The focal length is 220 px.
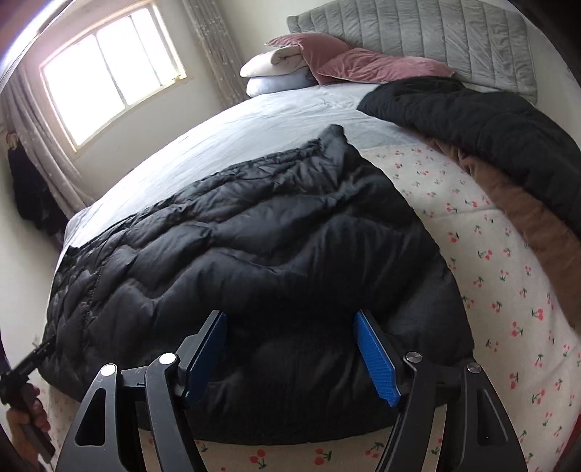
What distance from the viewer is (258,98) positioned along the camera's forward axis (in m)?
1.195

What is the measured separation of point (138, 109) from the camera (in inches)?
58.63

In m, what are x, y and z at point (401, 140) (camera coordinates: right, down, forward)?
(0.205, -0.214, 0.343)

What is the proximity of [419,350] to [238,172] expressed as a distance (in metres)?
0.243

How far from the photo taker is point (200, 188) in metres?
0.235

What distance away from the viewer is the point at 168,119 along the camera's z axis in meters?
1.754

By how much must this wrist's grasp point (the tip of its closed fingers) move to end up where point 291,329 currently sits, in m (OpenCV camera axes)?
(-0.001, 0.002, -0.017)

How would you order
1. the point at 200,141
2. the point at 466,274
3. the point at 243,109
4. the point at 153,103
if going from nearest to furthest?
the point at 466,274, the point at 200,141, the point at 243,109, the point at 153,103

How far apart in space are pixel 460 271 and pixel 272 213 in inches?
6.92

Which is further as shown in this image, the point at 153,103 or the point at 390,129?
the point at 153,103

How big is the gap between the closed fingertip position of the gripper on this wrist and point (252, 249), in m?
0.050

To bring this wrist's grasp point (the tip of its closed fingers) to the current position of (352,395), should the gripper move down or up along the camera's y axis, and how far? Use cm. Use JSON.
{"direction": "down", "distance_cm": 3.3}

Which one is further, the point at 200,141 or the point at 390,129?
the point at 200,141

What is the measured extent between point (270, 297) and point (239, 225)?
0.213ft

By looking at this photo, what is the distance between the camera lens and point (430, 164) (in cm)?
27.4

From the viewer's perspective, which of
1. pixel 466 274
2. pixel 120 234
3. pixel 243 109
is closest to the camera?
pixel 466 274

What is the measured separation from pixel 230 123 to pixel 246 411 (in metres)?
1.044

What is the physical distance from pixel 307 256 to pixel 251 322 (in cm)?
4.8

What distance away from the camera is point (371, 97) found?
14.10 inches

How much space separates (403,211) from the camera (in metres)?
0.144

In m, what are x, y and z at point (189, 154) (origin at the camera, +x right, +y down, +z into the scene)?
(-0.371, -0.366, 0.691)

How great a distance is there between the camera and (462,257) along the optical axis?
0.564 ft

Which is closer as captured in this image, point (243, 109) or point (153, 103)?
point (243, 109)

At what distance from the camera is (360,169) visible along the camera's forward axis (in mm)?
172

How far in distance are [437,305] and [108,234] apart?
1.273 ft

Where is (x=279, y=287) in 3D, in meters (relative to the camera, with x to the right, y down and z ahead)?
(-0.007, 0.017, 0.120)

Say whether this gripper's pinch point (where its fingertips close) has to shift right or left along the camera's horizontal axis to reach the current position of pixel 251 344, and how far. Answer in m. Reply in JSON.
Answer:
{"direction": "left", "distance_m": 0.023}
